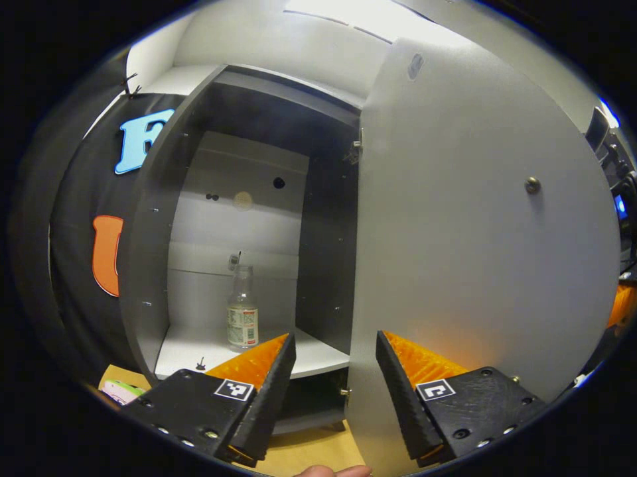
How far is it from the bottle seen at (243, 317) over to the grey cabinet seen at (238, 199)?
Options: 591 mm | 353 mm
353 mm
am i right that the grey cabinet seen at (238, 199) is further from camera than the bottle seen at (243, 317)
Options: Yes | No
Yes
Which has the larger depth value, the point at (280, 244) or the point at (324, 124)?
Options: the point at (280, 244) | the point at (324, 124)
the point at (280, 244)
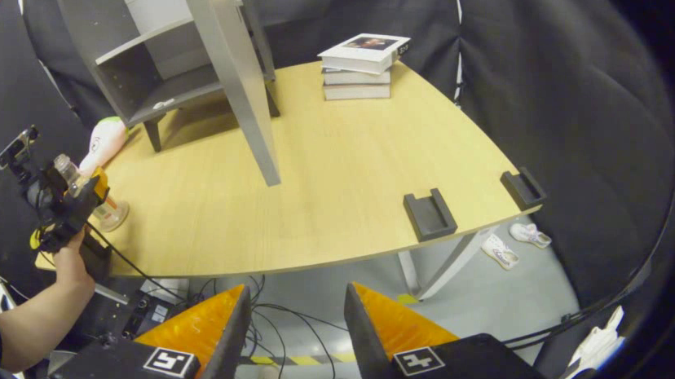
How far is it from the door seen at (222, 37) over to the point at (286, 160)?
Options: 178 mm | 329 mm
329 mm
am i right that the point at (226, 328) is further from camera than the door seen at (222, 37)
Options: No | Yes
No
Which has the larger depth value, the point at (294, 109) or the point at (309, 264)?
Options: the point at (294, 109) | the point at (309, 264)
the point at (294, 109)
